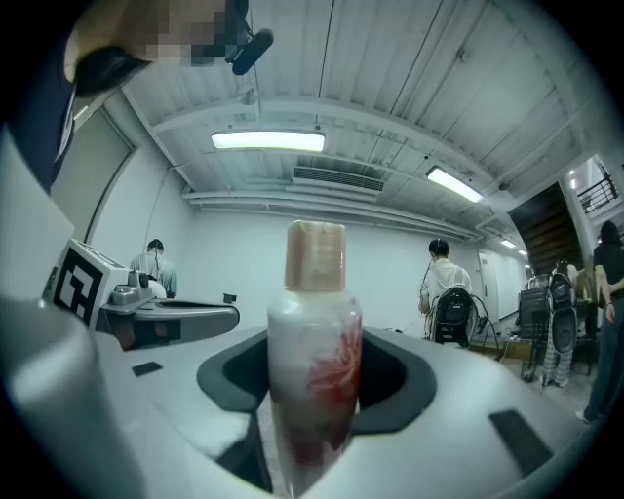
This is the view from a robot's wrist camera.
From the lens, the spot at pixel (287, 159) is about 187 cm away.
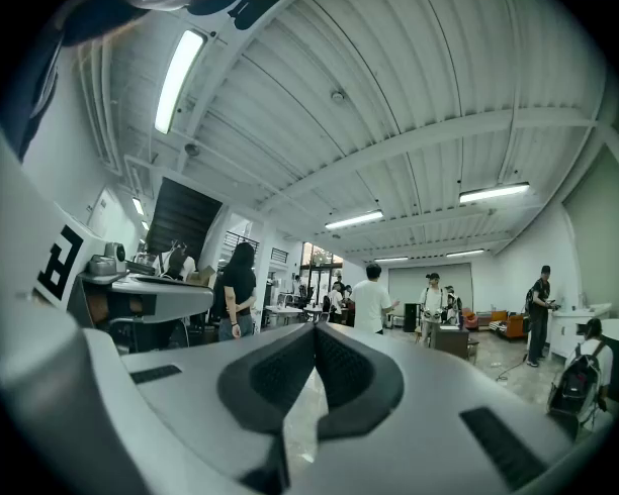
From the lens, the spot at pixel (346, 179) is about 233 cm away.
